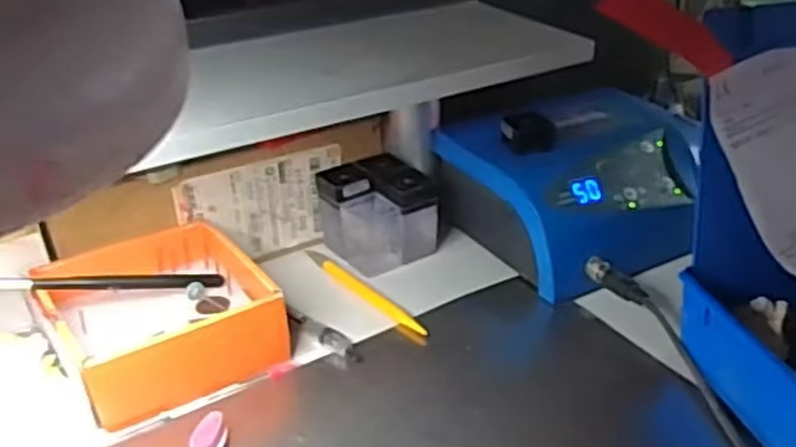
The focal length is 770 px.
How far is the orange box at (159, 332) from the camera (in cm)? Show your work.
Opposite edges: (58, 359), (273, 280)
True size ≈ 14.5 cm
Size in the image = √((273 − 58)² + (359 − 280)²) = 229 px
Depth = focal length × true size ÷ size in the image = 770 × 14.5 ÷ 229 = 48.8 cm
